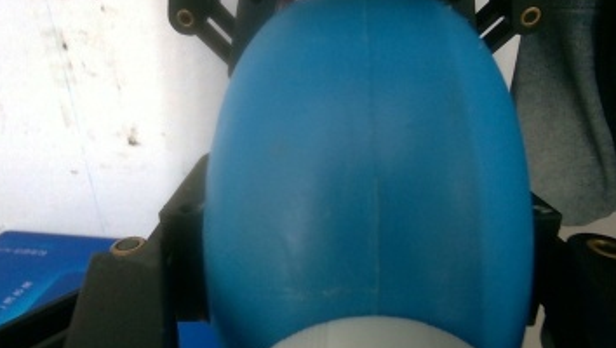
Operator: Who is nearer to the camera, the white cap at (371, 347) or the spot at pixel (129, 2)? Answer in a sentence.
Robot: The white cap at (371, 347) is nearer the lens.
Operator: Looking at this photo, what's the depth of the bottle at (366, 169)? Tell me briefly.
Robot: Close to 2.5 inches.
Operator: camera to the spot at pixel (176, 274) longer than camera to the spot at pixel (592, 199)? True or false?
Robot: false
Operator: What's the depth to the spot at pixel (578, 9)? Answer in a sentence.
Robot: The depth is 11.8 inches.
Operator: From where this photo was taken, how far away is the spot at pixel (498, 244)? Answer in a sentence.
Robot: I'd say 2.5 inches.
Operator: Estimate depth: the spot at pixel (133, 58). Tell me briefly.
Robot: About 9.7 inches from the camera.
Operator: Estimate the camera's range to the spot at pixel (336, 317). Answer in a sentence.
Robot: It's roughly 2.4 inches from the lens.
